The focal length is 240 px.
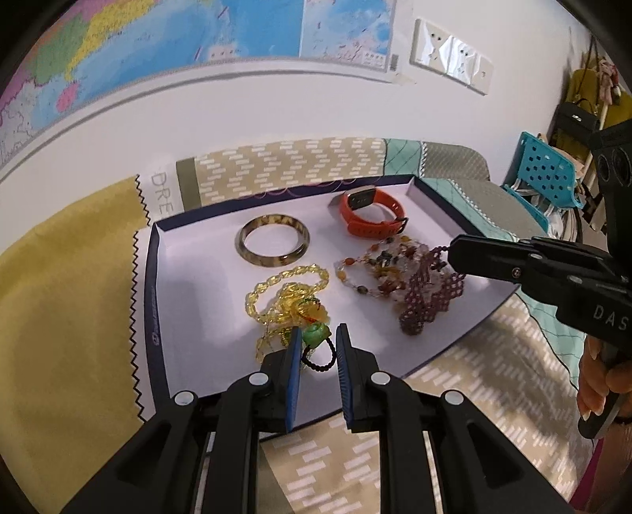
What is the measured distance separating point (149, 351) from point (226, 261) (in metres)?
0.102

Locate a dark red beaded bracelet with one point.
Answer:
(428,295)

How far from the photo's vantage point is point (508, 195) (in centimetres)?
34.6

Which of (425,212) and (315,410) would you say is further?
(425,212)

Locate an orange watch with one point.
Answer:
(371,218)

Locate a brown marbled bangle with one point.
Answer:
(273, 246)

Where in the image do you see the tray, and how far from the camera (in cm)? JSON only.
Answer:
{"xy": [158, 301], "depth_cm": 14.5}

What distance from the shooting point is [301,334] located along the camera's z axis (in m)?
0.119

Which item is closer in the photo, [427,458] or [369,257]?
[427,458]

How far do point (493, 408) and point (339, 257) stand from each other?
0.181 meters

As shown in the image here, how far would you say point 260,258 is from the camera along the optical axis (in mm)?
188

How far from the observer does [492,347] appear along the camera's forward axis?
0.159 meters

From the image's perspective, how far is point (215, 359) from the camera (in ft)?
0.457

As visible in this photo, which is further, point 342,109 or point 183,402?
point 342,109

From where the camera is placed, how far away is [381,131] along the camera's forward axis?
327mm

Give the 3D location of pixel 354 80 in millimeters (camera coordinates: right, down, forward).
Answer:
(51, -260, 249)

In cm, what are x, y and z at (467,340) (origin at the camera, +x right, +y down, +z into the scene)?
(12.1, 5.4, 16.3)

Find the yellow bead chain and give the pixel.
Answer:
[286, 295]

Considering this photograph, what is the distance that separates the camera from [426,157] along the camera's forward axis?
0.370m

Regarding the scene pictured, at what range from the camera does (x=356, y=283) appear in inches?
7.42

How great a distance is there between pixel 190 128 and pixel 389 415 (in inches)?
12.13

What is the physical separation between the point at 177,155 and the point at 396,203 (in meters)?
0.259

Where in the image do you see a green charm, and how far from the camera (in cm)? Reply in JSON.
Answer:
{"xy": [316, 335], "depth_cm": 12.7}
